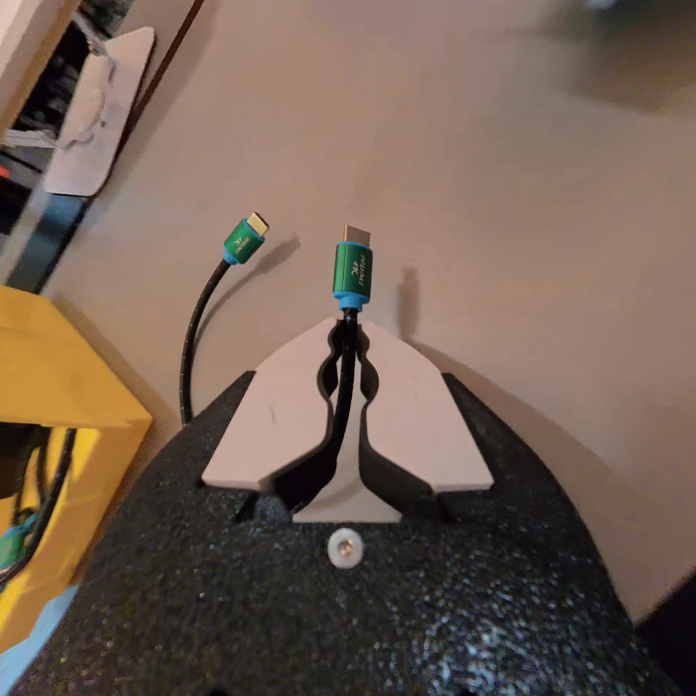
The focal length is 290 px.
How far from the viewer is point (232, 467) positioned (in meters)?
0.066

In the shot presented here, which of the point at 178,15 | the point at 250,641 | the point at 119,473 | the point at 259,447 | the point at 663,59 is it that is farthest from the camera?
the point at 178,15

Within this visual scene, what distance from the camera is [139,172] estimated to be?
13.00 inches

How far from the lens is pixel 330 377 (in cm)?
10.4

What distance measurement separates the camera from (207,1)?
32.6 cm

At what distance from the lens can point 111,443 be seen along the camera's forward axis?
0.214 metres

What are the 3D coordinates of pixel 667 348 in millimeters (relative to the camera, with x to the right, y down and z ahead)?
(140, 0, 128)

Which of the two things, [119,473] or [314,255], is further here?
[119,473]

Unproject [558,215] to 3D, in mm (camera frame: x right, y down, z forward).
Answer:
(110, -70, 153)

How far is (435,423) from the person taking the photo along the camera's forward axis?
0.077m

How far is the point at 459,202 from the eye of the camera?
6.92 inches

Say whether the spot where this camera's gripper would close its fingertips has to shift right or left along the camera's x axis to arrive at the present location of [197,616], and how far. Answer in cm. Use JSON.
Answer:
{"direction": "left", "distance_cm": 2.1}

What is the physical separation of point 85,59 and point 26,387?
1.968 metres

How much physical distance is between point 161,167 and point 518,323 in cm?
37.8

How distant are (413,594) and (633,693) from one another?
2.8 centimetres

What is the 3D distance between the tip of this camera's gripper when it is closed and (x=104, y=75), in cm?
54.0

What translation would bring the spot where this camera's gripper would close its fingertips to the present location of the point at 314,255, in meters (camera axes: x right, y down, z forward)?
(-0.024, -0.057, 0.071)

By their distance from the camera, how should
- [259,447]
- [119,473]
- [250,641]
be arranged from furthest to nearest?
[119,473] → [259,447] → [250,641]

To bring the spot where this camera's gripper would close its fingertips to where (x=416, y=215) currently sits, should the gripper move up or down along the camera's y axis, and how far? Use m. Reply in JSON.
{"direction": "up", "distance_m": 0.073}

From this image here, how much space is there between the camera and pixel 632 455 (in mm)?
128

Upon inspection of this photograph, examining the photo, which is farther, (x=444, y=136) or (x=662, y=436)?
(x=444, y=136)

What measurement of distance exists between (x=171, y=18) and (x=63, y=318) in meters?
0.383

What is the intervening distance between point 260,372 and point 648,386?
0.165 meters

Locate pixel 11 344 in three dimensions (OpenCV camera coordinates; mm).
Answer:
(-271, -3, 235)

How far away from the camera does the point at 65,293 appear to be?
0.357 m

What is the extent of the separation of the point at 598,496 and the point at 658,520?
2.0 centimetres

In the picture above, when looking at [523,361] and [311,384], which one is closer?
[311,384]
